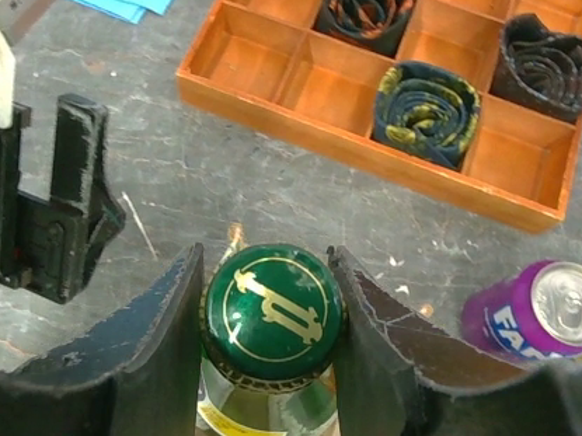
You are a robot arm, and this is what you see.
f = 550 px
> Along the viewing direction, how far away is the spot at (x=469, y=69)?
approximately 0.538m
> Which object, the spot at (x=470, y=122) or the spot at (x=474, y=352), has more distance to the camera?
the spot at (x=470, y=122)
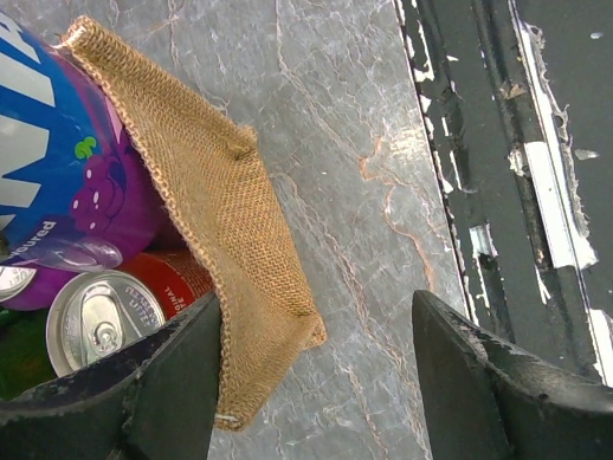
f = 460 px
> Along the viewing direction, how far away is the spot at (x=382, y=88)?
approximately 0.270m
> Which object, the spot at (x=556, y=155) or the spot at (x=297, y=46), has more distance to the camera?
the spot at (x=297, y=46)
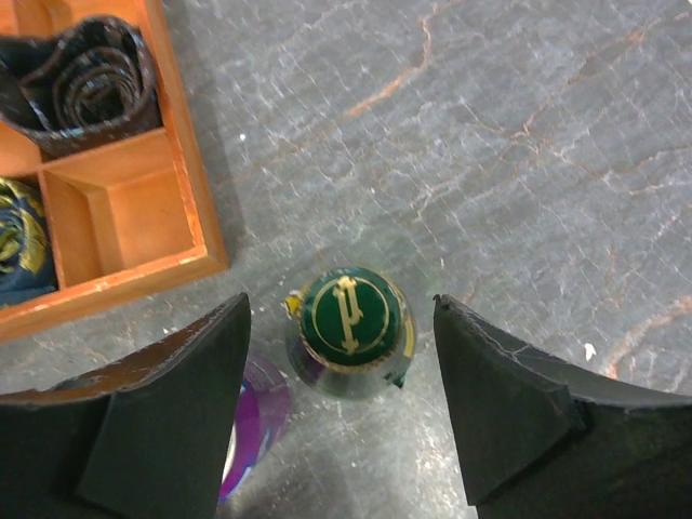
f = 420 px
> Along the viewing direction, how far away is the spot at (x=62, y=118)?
approximately 0.275m
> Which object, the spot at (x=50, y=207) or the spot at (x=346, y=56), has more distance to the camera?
the spot at (x=346, y=56)
